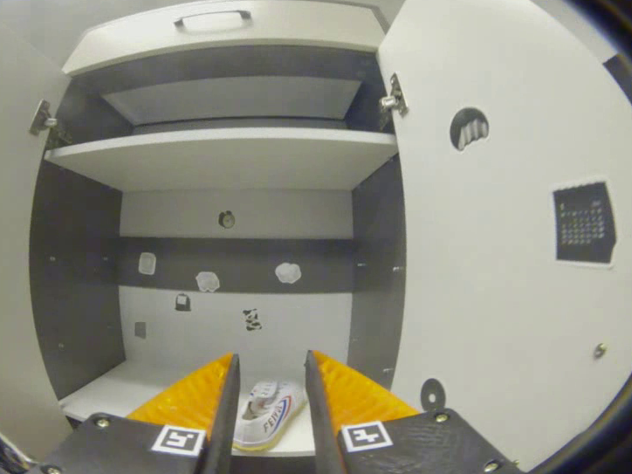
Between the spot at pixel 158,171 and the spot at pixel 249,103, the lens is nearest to the spot at pixel 158,171.
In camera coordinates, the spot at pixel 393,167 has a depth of 15.2 inches.
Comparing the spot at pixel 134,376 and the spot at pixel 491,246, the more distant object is the spot at pixel 134,376.
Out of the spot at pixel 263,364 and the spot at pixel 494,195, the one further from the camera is the spot at pixel 263,364.
